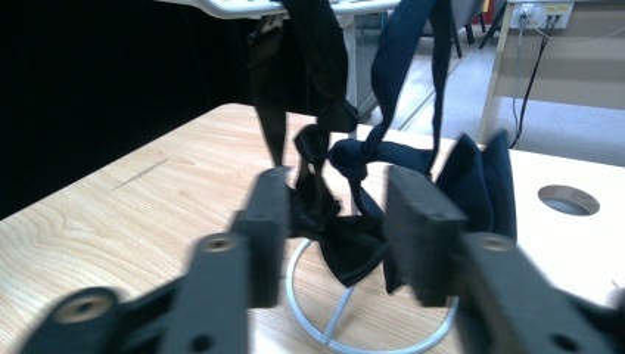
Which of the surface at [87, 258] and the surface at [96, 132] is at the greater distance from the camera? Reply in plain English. Of the surface at [87, 258] and the surface at [96, 132], the one sitting further away is the surface at [96, 132].
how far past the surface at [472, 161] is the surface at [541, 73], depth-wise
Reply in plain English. Along the optical axis, the surface at [541, 73] is offset behind the surface at [472, 161] by 1.028 m.
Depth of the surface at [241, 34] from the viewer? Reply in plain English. The picture puts the surface at [241, 34] at a depth of 1.284 m.
